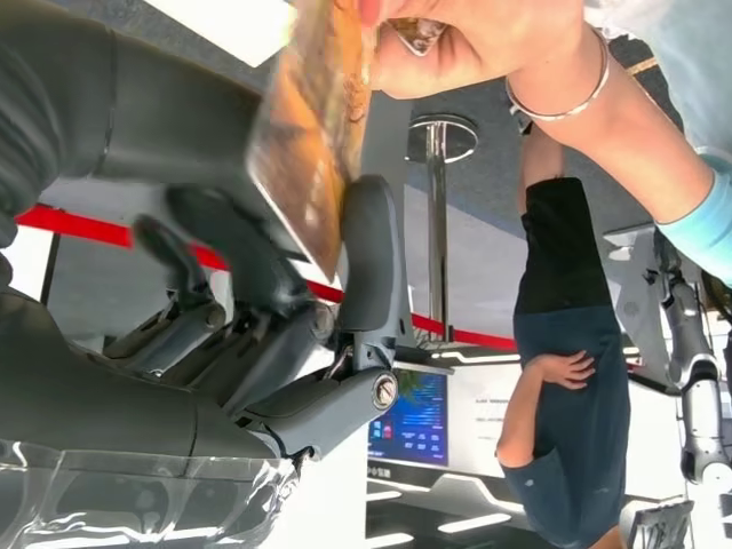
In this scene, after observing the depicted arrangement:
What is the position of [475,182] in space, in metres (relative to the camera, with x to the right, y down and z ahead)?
(0.543, -0.459, 2.481)

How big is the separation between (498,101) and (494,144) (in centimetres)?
30.5

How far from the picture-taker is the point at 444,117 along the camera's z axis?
196.6cm

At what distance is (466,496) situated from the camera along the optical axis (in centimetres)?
682.7

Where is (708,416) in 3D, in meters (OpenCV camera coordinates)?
(0.942, 0.392, 1.367)

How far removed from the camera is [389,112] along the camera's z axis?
5.263 ft

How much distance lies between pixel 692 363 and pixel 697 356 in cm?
2.3

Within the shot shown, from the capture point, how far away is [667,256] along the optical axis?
5.001ft

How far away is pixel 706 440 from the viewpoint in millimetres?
1360

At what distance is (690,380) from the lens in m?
1.390

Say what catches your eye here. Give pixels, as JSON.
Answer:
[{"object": "thin brownish card", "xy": [312, 125]}]

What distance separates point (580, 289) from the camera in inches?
59.41

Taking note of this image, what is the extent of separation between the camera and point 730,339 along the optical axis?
1.457 metres
